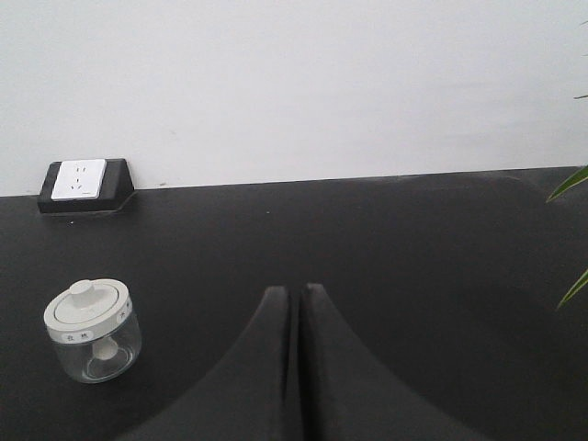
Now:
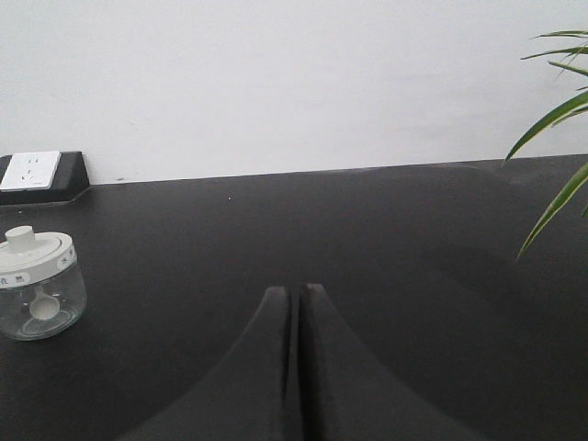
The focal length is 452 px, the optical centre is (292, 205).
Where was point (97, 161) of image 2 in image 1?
[140, 167]
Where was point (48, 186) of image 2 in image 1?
[96, 195]
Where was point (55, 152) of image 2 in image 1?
[101, 160]
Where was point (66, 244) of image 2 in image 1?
[123, 297]
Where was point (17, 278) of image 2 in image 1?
[82, 336]
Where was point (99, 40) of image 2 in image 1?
[141, 53]
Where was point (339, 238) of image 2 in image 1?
[377, 269]
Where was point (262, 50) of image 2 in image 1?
[302, 60]
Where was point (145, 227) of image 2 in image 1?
[189, 246]
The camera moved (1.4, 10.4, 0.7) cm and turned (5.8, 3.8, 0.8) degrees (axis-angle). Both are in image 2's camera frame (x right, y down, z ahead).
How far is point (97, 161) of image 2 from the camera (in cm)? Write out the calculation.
In image 1: (140, 167)
Lens distortion: small
Corrected for the turn = (140, 167) rotated by (-5.8, -3.8, -0.8) degrees = (106, 215)
Parallax in y = 215 - 161 = 54 px
Pixels from centre = 215 - 205 = 10 px
Depth = (focal length * move down - pixels from centre * move ahead) / parallax = (452 * 10.4 - 10 * 0.7) / 54 = (4700.8 - 7) / 54 = 4693.8 / 54 = 86.9 cm
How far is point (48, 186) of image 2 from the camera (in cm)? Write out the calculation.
In image 1: (96, 195)
Lens distortion: small
Corrected for the turn = (96, 195) rotated by (-5.8, -3.8, -0.8) degrees = (59, 244)
Parallax in y = 244 - 186 = 58 px
Pixels from centre = 244 - 205 = 39 px
Depth = (focal length * move down - pixels from centre * move ahead) / parallax = (452 * 10.4 - 39 * 0.7) / 58 = (4700.8 - 27.3) / 58 = 4673.5 / 58 = 80.6 cm
